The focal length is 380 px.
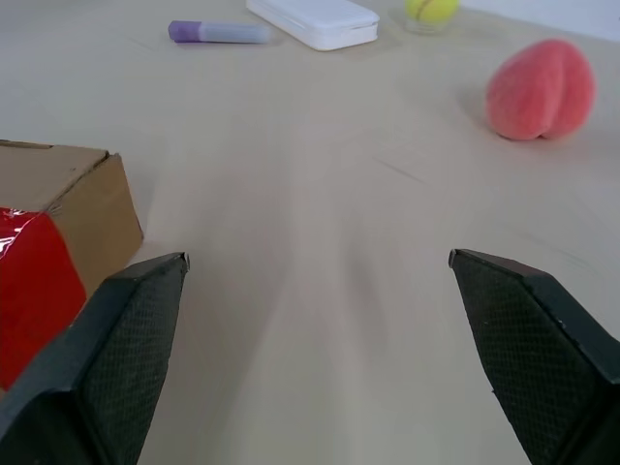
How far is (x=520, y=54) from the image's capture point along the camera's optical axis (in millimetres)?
270

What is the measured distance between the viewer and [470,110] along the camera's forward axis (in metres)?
0.311

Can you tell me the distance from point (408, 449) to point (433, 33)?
18.04 inches

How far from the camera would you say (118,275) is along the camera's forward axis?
0.243 ft

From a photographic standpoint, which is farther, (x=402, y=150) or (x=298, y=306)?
(x=402, y=150)

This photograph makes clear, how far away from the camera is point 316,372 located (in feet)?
0.502

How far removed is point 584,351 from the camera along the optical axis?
59 millimetres

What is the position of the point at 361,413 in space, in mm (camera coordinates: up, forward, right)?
(-67, 141, 21)

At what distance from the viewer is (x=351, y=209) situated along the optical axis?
224 mm

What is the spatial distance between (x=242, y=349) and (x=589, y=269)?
174 millimetres

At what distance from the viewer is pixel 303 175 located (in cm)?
24.9

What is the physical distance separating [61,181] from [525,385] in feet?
0.552

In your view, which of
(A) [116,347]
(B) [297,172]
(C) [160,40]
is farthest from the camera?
(C) [160,40]

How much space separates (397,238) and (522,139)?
5.90 inches

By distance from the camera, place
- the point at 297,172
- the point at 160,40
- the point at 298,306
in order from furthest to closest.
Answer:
the point at 160,40, the point at 297,172, the point at 298,306

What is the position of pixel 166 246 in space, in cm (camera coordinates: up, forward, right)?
(-0.8, 20.3, -7.3)

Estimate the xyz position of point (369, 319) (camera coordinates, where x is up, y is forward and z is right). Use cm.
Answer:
(-3.9, 17.1, 2.9)

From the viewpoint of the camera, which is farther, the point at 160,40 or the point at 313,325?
the point at 160,40

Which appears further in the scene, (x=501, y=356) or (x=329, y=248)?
(x=329, y=248)

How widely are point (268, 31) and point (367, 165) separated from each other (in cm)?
25.4

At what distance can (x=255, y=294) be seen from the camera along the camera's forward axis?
0.181 meters

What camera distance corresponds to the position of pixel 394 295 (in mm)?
179

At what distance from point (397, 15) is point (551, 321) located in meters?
0.524
